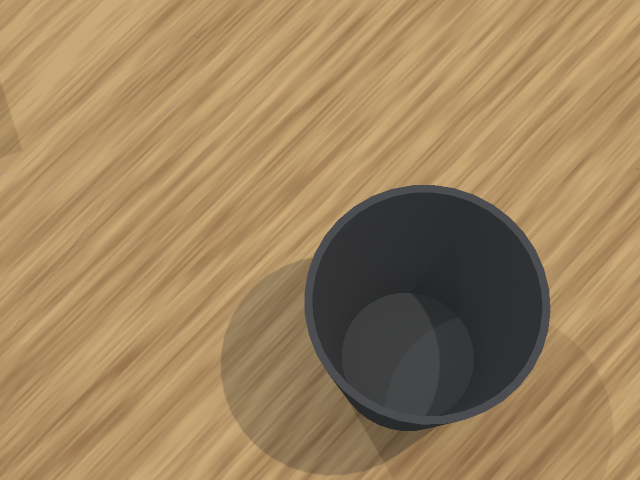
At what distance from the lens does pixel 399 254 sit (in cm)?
60.4

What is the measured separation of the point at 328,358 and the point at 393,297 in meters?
0.113

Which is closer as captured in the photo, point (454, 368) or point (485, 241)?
point (485, 241)

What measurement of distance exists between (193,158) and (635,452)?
0.770 feet

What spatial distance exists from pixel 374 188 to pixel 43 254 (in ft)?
0.495

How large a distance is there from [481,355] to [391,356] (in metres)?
0.040

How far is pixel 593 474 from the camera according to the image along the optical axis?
627mm

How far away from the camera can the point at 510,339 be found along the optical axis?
0.579 meters

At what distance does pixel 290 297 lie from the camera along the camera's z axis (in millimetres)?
647

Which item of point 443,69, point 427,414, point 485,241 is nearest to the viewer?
point 485,241

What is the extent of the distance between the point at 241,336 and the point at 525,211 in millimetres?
140

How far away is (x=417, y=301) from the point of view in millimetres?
643

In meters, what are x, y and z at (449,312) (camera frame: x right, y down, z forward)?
(0.057, 0.032, 0.642)

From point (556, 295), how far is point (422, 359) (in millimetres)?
67

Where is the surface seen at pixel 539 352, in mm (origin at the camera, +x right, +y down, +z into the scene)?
(80, 41, 534)

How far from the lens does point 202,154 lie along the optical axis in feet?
2.182

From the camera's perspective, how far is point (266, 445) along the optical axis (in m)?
0.629

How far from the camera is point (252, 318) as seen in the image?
2.114 ft

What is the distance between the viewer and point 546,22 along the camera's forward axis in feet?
2.249

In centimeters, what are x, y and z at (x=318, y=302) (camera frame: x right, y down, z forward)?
(-0.1, 2.4, 55.6)

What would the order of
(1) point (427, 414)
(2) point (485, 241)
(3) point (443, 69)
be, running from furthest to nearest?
(3) point (443, 69) → (1) point (427, 414) → (2) point (485, 241)

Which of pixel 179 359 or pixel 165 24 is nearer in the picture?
pixel 179 359

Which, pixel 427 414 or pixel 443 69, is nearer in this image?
pixel 427 414
